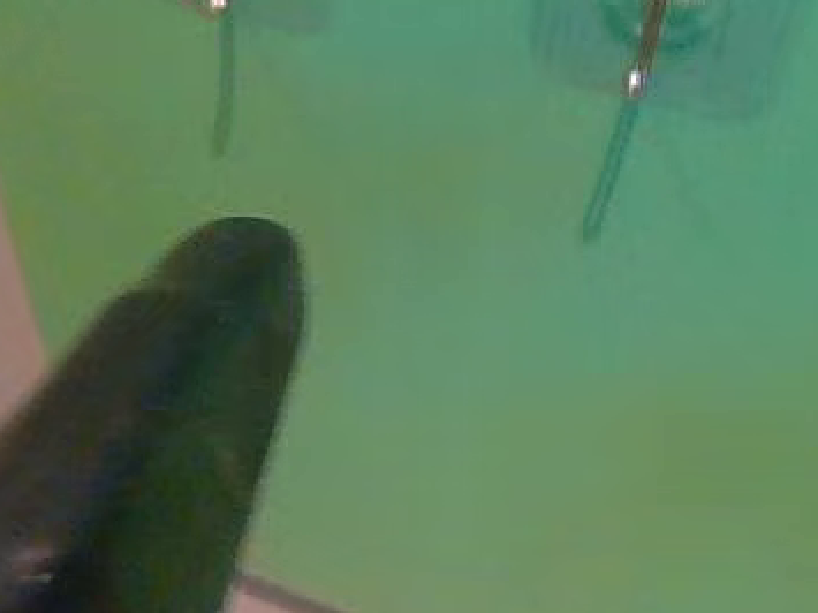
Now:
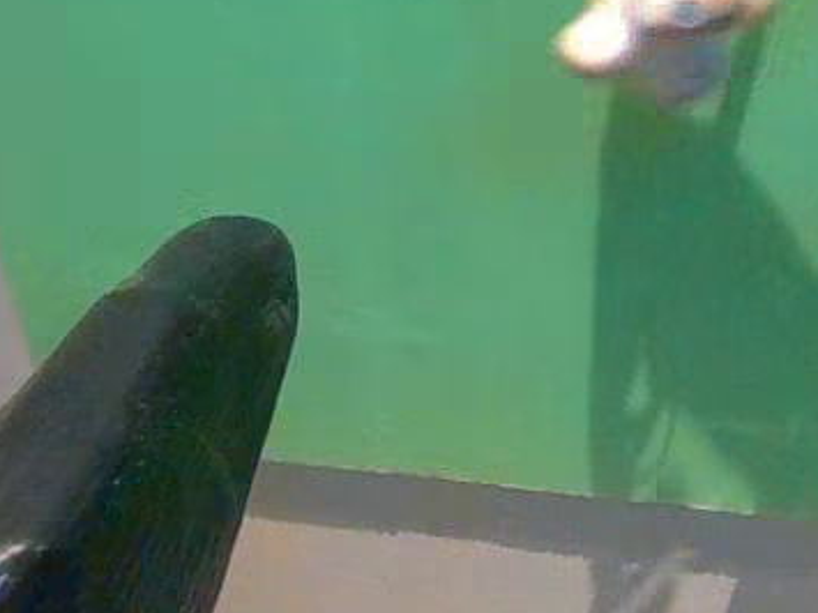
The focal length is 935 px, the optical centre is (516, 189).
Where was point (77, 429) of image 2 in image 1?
on the gripper
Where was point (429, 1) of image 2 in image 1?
[611, 304]
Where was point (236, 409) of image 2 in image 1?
on the gripper
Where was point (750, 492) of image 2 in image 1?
out of view
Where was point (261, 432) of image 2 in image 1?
on the gripper
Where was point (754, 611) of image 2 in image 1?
out of view
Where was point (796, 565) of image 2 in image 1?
out of view
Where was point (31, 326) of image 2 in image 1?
hidden
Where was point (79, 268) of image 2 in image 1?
hidden
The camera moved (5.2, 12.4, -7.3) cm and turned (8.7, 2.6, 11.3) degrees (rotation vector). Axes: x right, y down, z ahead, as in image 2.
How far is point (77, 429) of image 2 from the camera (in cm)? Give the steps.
Same point in image 1: it moves with the camera, so can't triangulate
Depth ≈ 6.3 cm
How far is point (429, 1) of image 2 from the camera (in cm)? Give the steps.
Same point in image 1: (611, 304)
Lens distortion: small
Without the rotation = (611, 304) rotated by (-8.7, -2.6, -11.3) degrees = (606, 433)
Shift in y = 433 − 1 = 432 px
Pixels from centre = 433 − 189 = 244 px
Depth = (focal length × move down − pixels from centre × move ahead) ÷ shift = (935 × 12.4 − 244 × (-7.3)) ÷ 432 = (11594 − (-1781.2)) ÷ 432 = 13375.2 ÷ 432 = 31.0 cm
